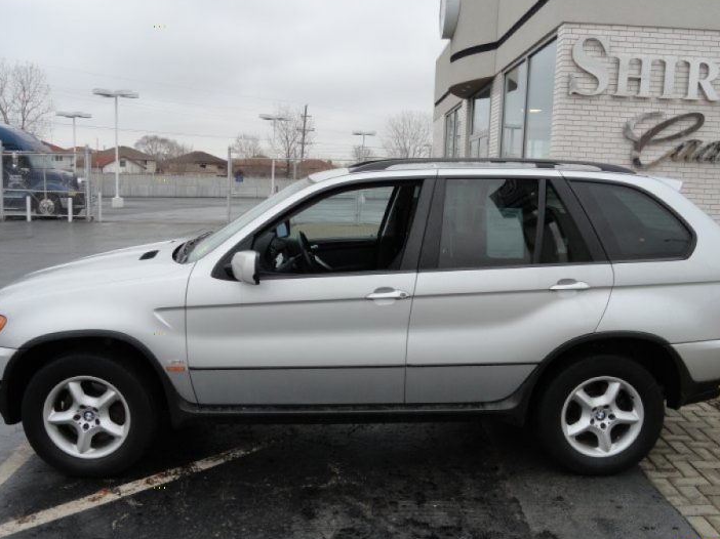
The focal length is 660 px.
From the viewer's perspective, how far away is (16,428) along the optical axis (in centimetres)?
455

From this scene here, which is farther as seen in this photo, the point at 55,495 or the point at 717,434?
the point at 717,434

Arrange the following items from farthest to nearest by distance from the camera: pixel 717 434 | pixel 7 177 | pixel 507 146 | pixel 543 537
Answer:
pixel 7 177
pixel 507 146
pixel 717 434
pixel 543 537

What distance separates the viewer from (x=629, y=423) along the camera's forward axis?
382cm

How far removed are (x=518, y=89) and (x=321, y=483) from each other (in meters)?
9.48

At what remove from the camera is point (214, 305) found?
359cm

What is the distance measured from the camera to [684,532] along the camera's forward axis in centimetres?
328

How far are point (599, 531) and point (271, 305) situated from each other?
204 centimetres

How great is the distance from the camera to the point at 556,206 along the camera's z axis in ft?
12.7

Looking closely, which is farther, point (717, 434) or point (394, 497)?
point (717, 434)

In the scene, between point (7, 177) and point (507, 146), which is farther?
point (7, 177)

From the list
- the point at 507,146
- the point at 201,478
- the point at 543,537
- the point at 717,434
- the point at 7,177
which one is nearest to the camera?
the point at 543,537

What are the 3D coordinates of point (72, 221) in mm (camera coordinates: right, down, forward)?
(-9561, -1584, 22034)

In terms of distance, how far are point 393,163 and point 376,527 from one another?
2112 millimetres

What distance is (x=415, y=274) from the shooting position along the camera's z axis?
3674 mm

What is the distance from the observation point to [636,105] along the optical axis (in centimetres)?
897

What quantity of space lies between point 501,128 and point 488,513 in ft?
33.9

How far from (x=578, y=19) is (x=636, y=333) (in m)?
6.34

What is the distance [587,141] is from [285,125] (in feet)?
178

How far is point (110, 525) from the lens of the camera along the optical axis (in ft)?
10.8

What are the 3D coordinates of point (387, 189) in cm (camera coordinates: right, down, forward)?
(17, -50, 416)

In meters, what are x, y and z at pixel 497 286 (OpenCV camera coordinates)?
(0.76, 0.09, 3.67)

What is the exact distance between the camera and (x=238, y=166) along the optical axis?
25712 millimetres
